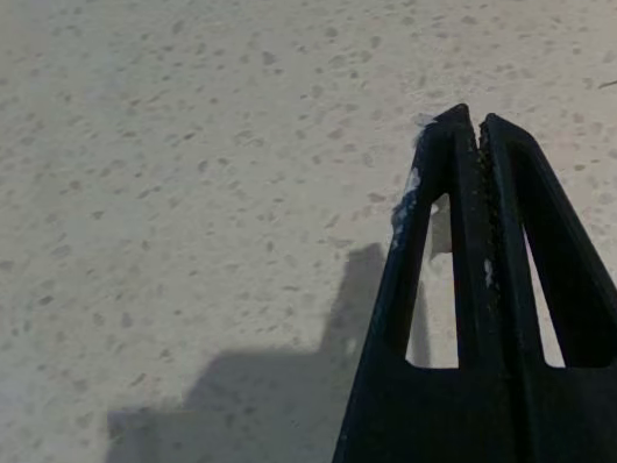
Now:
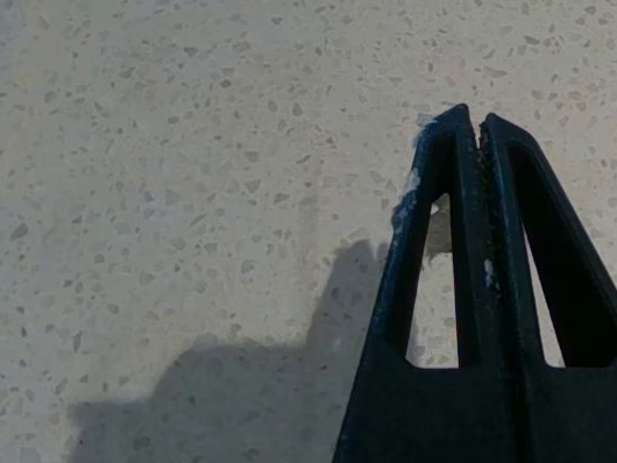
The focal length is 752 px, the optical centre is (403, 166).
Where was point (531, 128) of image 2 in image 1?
hidden
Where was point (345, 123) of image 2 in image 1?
[180, 328]
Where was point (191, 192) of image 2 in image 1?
[14, 437]
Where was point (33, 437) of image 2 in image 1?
out of view
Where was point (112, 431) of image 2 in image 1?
out of view
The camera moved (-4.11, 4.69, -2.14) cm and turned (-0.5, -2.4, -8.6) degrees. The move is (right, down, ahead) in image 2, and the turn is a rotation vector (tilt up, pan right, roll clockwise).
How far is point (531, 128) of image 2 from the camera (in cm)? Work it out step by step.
Match in image 1: hidden, so can't triangulate
Depth by eye ≈ 23.0 cm
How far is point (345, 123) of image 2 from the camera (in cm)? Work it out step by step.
Match in image 1: (180, 328)
Lens distortion: small
Corrected for the turn = (180, 328) rotated by (0.5, 2.4, 8.6) degrees = (193, 287)
Parallax in y = 287 - 123 = 164 px
Pixels from centre = 287 - 166 = 121 px
Depth = (focal length * move down - pixels from centre * move ahead) / parallax = (752 * 4.69 - 121 * (-2.14)) / 164 = (3526.88 - (-258.94)) / 164 = 3785.82 / 164 = 23.1 cm
